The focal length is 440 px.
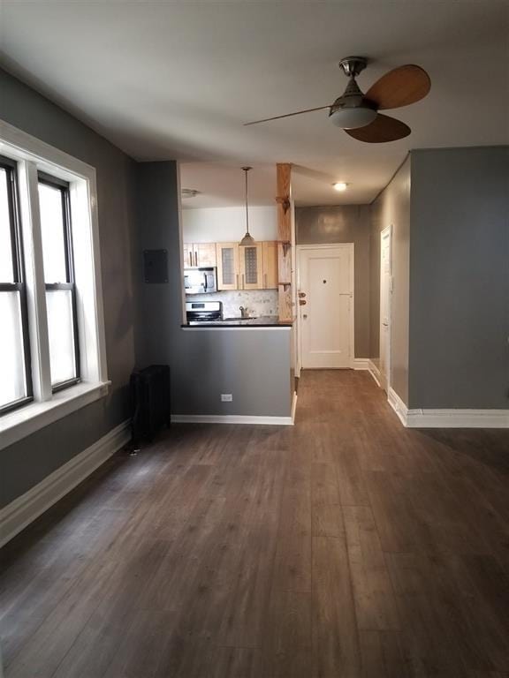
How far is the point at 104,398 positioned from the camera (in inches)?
144

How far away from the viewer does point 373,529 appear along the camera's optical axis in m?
2.49

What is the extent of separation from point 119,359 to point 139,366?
45 cm

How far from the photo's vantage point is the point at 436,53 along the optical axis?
2.38 meters

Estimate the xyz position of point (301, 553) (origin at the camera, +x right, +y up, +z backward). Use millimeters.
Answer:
(242, -1098, -2271)

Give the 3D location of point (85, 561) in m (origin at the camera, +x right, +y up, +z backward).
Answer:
(-0.85, -1.12, -2.23)

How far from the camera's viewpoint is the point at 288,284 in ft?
14.7

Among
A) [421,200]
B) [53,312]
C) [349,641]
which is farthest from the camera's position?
[421,200]

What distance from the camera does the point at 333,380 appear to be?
637 centimetres

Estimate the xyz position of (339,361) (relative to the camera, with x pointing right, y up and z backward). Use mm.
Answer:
(1374, -363, -7145)

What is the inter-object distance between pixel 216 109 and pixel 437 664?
327 centimetres

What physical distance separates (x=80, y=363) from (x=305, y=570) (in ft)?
7.70

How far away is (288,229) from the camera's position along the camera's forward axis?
14.5 feet

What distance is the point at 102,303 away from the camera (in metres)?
3.59

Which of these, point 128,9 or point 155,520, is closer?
point 128,9

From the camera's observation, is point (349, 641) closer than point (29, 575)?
Yes

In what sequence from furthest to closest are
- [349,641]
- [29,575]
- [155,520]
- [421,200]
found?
1. [421,200]
2. [155,520]
3. [29,575]
4. [349,641]

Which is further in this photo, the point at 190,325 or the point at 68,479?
the point at 190,325

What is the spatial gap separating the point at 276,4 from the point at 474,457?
10.8 ft

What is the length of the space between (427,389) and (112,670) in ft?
11.5

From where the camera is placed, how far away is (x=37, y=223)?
279 centimetres

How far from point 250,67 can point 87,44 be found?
2.83ft

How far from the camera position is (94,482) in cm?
316
